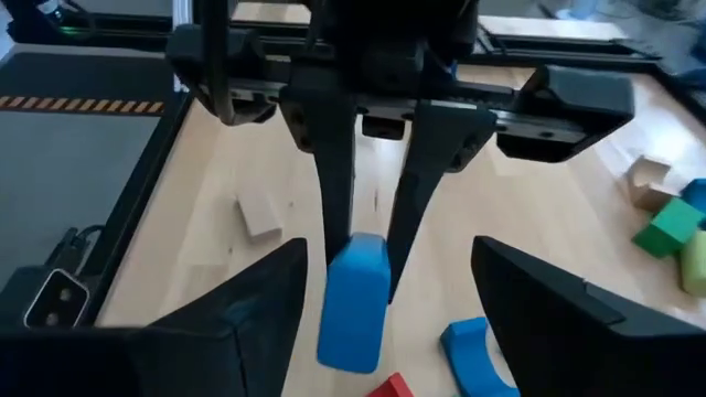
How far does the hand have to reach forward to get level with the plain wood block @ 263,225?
20.6 cm
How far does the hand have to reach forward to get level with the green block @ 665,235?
20.8 cm
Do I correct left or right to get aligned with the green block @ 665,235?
Right
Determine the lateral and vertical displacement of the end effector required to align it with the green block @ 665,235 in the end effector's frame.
Right: 28.9 cm; down: 9.8 cm
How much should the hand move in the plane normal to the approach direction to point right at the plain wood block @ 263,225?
Left: 9.3 cm; down: 8.7 cm
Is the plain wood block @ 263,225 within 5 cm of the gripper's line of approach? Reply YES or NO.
NO
